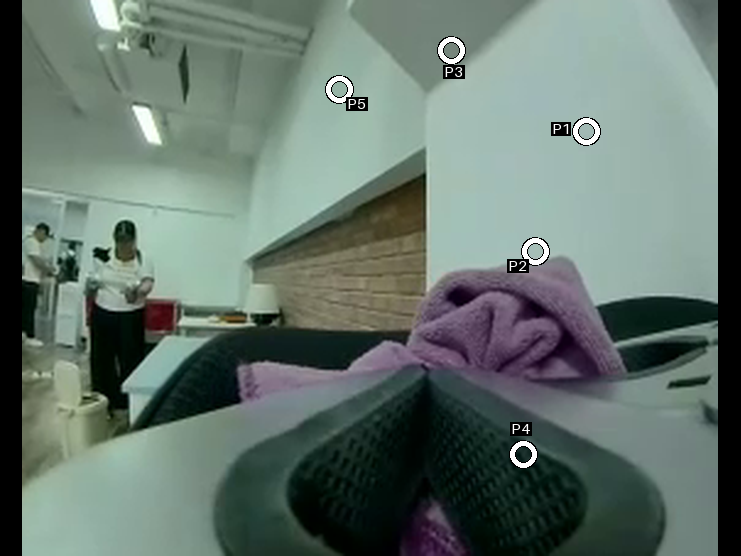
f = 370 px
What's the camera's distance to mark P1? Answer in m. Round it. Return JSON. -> {"value_m": 0.31}
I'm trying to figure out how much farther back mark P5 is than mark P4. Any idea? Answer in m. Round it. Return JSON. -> {"value_m": 1.29}
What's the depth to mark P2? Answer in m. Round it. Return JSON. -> {"value_m": 0.39}
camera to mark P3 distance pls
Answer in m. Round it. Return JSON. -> {"value_m": 0.49}
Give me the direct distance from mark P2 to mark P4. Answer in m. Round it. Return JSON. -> {"value_m": 0.36}
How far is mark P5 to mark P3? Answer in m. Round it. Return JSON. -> {"value_m": 1.00}
